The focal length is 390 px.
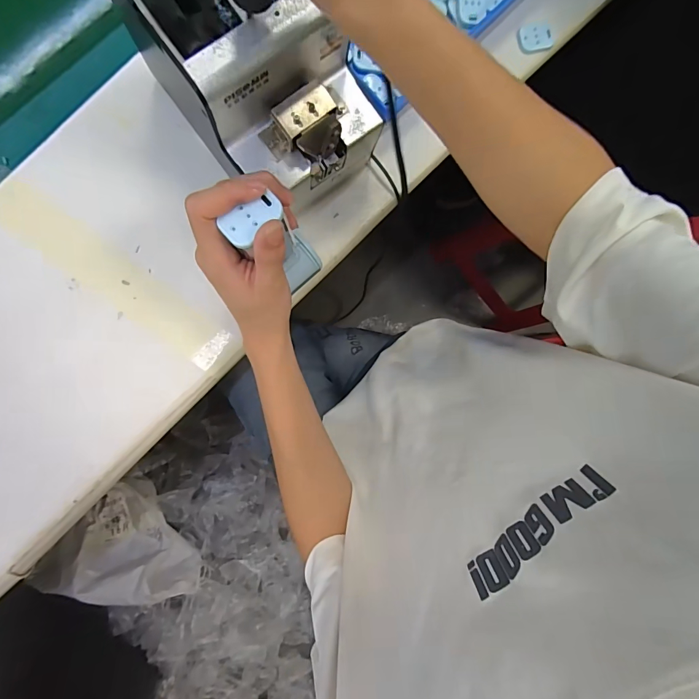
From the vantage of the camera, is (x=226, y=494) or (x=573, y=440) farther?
(x=226, y=494)

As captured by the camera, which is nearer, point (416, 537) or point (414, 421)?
point (416, 537)

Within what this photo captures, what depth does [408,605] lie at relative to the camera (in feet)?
0.90

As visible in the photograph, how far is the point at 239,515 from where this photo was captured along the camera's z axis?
3.525 ft

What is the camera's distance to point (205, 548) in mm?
1045

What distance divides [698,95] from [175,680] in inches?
61.84

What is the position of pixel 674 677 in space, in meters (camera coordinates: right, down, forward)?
(0.121, 0.123, 0.145)

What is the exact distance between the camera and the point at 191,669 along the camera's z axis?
41.42 inches

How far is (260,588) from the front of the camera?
1.08 metres

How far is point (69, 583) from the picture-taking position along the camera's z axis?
0.90 meters

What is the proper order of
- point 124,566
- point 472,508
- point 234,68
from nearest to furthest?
point 234,68 < point 472,508 < point 124,566

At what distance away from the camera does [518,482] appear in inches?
11.35

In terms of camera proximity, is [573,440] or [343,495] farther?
[343,495]

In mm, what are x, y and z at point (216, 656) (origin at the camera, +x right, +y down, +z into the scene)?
(-360, 831, 1052)

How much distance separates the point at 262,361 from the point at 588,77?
607 millimetres

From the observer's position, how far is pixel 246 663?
3.493 ft

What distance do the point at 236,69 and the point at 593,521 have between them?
0.35 m

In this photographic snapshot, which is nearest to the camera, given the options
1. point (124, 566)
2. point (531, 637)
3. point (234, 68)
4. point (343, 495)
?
point (531, 637)

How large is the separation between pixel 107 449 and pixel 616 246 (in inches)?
19.59

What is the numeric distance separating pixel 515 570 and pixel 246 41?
36.8cm

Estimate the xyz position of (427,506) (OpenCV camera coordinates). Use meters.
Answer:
(0.069, 0.139, 0.344)

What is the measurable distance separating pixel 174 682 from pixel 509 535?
4.037 ft

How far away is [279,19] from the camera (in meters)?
0.24
